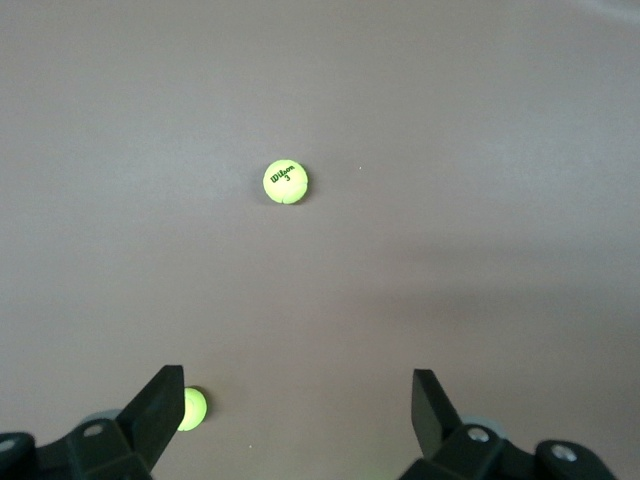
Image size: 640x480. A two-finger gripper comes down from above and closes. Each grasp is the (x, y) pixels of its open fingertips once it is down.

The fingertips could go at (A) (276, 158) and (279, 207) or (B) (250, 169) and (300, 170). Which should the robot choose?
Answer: A

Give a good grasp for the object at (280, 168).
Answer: [[275, 207], [298, 157]]

